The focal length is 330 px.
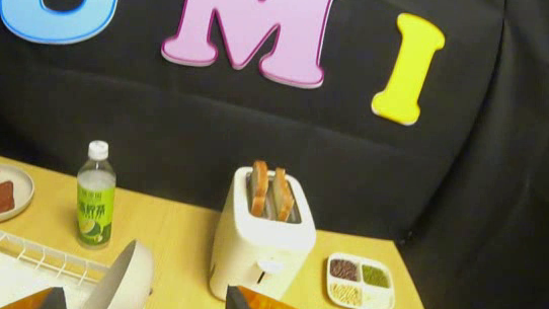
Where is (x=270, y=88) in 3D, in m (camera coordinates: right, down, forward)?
(-0.002, -0.153, 0.676)

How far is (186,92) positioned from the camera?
0.643m

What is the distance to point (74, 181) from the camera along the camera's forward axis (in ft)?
1.918

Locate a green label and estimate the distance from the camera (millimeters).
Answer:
(96, 195), 409 millimeters

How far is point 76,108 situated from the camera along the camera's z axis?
0.605 meters

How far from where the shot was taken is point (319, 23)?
0.637 metres

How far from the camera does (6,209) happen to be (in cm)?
42.2

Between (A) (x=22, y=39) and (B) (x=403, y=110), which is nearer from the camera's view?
(A) (x=22, y=39)

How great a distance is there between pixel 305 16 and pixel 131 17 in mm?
347

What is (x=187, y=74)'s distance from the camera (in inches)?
24.69

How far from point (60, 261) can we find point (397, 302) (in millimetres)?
610

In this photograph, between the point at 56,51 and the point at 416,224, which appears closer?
the point at 56,51

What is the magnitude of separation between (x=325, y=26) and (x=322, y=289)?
570 millimetres

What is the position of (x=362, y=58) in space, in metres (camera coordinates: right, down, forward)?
(0.207, -0.233, 0.689)

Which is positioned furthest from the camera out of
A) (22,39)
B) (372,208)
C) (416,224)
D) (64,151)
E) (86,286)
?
(416,224)

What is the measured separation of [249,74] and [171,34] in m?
0.178

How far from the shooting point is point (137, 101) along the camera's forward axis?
62.9 cm

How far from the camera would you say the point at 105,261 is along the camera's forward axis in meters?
0.440
